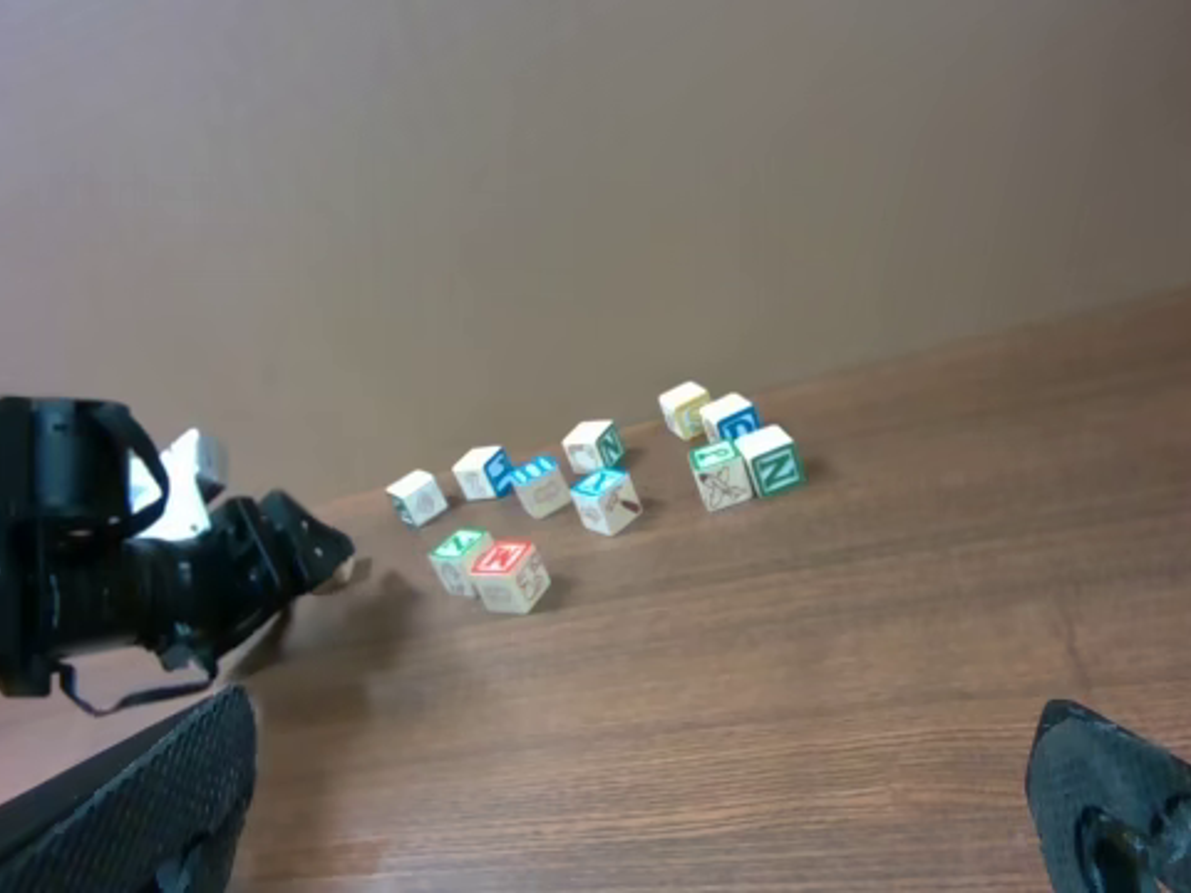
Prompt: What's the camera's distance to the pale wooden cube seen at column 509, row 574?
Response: Roughly 45.4 cm.

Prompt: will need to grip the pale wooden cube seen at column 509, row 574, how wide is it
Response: Roughly 3.9 cm.

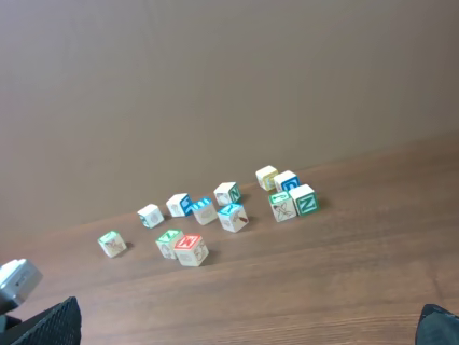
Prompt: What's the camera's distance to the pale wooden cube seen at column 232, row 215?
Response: Roughly 49.8 cm.

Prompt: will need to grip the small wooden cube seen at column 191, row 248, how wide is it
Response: Roughly 3.9 cm.

